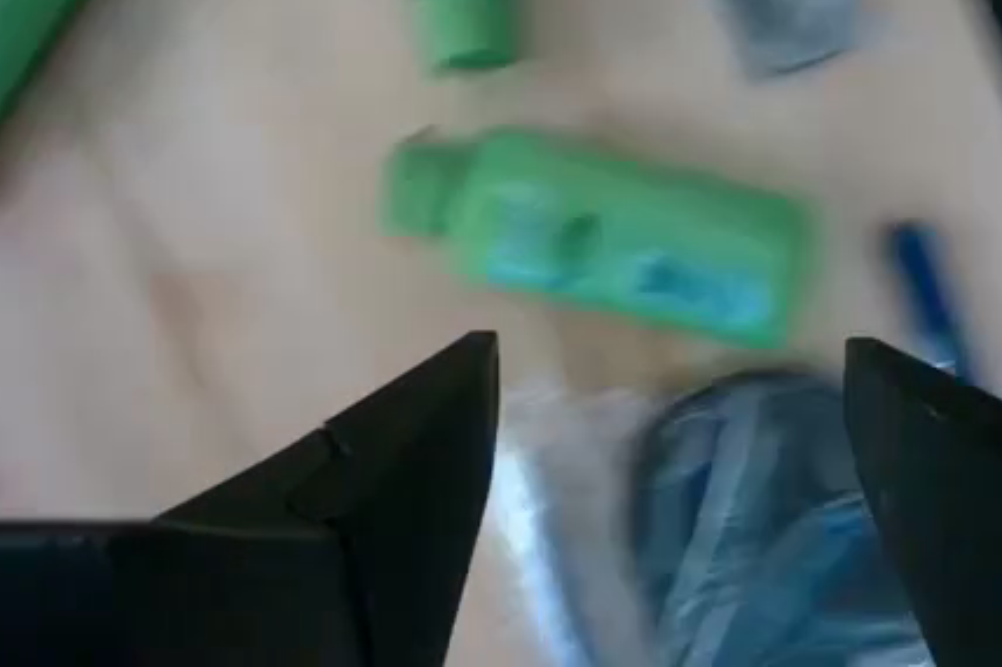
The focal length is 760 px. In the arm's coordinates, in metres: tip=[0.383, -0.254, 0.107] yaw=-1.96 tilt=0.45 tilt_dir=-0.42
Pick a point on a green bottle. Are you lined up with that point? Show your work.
Green bottle: pixel (675, 246)
Going straight down, the gripper lands at: (640, 360)
Offset right in the image ≈ 0.006 m
Offset up in the image ≈ 0.026 m
Image right, in the arm's axes = (cos(yaw), sin(yaw)) = (cos(-1.96), sin(-1.96)) = (-0.379, -0.925)
Image up, in the arm's axes = (-sin(yaw), cos(yaw)) = (0.925, -0.379)
Move = offset right × image right + offset up × image up = 0.006 × (-0.379, -0.925) + 0.026 × (0.925, -0.379) = (0.022, -0.015) m
Target = tip + move = (0.383, -0.254) + (0.022, -0.015) = (0.405, -0.269) m
Length of the move = √(0.022² + (-0.015)²) = 0.027 m
Lined up (within 0.02 m)? 0.027 ≥ 0.02, so no
